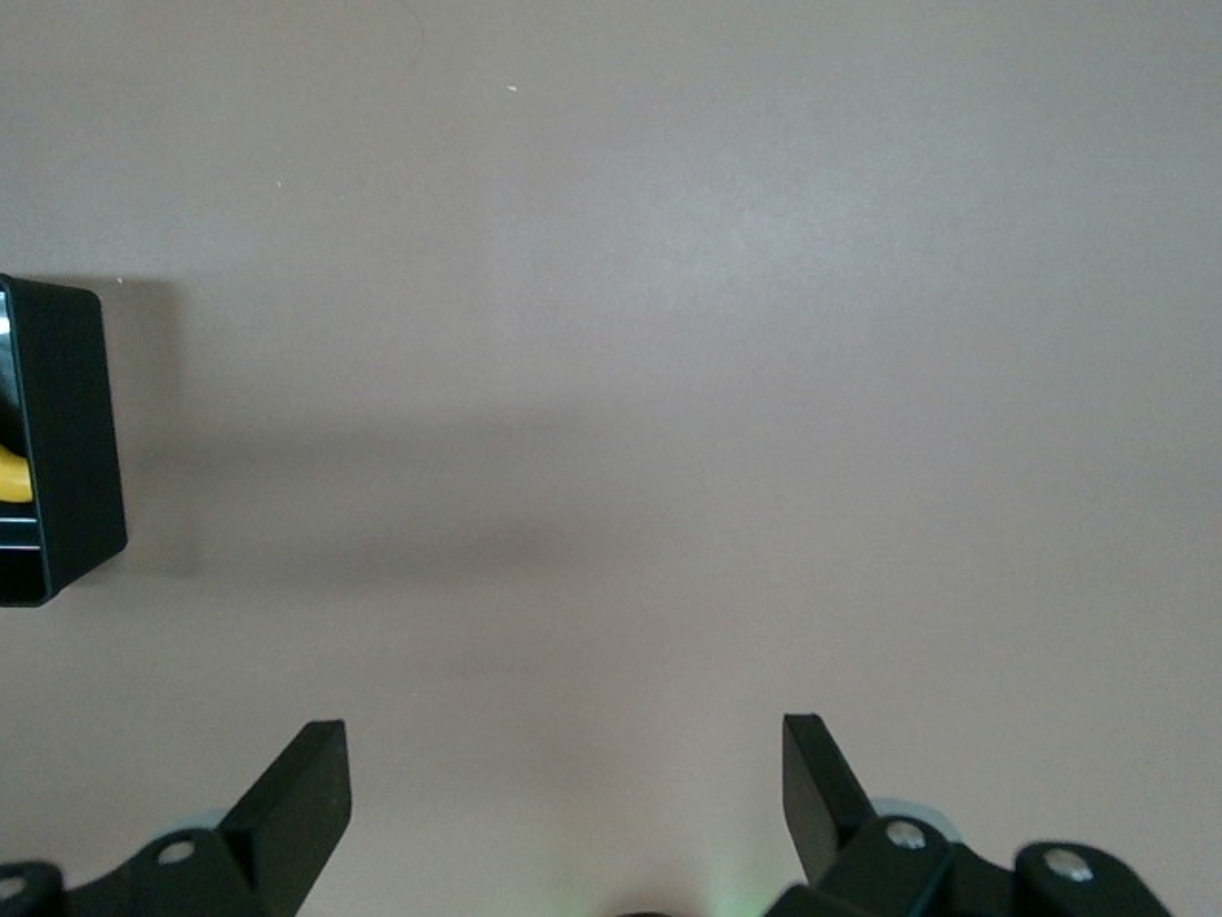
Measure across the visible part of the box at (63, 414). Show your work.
Real size ≈ 22.6 cm
Opposite edges: (63, 287), (63, 587)
Apparent size = 587 - 287 = 300 px
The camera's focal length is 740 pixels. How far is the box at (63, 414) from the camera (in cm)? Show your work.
Depth = focal length · real size / apparent size = 740 · 22.6 / 300 = 55.7 cm
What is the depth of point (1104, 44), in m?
0.548
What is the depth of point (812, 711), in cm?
65.8
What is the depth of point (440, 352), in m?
0.605
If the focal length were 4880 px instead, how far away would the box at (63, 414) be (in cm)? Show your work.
Depth = focal length · real size / apparent size = 4880 · 22.6 / 300 = 367.6 cm
